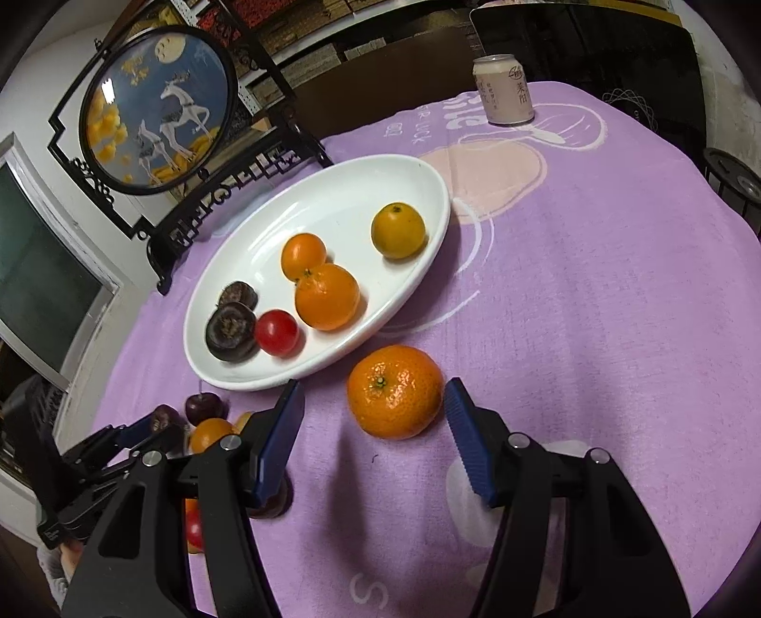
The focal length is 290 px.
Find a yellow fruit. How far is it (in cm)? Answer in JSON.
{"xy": [397, 232], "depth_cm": 18.2}
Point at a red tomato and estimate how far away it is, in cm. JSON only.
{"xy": [276, 331], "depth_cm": 17.6}
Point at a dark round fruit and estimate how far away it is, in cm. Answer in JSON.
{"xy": [231, 342], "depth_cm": 19.2}
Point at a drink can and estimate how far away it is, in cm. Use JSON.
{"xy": [500, 78], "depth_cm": 23.2}
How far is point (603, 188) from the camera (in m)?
0.159
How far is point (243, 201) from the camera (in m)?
0.476
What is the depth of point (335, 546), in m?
0.109
